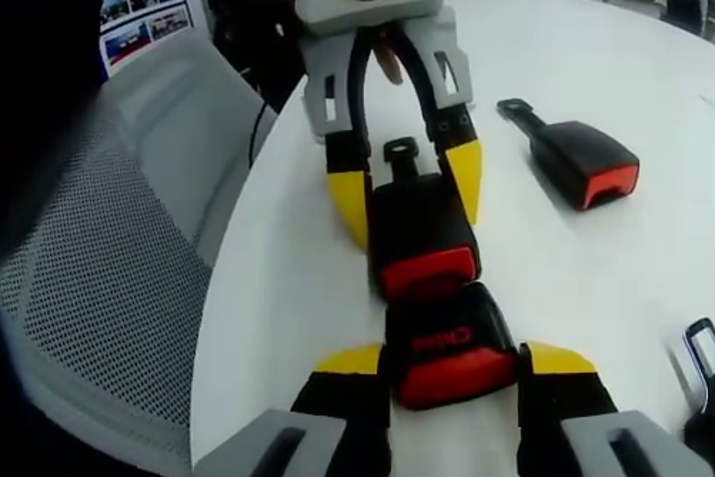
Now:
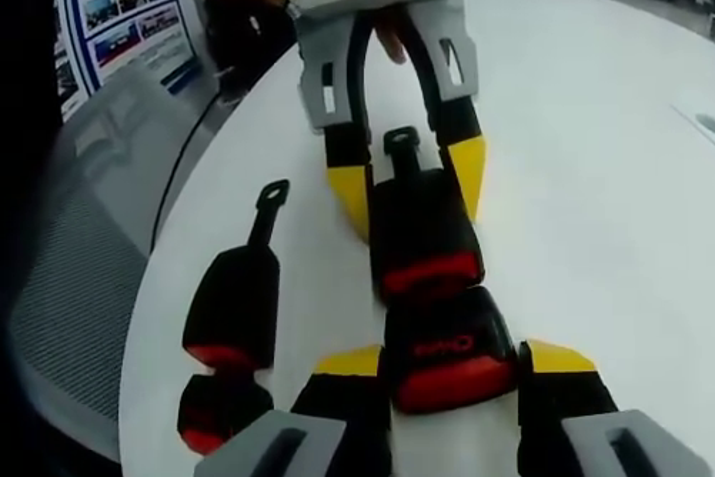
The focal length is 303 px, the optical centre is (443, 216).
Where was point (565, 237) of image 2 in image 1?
[671, 168]
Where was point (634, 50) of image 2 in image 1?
[657, 52]
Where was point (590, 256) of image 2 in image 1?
[689, 179]
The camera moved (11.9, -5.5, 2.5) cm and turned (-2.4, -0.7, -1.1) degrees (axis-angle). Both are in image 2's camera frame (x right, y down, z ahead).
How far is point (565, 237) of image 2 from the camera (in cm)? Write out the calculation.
Same point in image 1: (671, 168)
Lens distortion: too large to triangulate
Depth ≈ 16.5 cm
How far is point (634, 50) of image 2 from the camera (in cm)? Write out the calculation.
Same point in image 1: (657, 52)
Lens distortion: too large to triangulate
Depth ≈ 39.2 cm
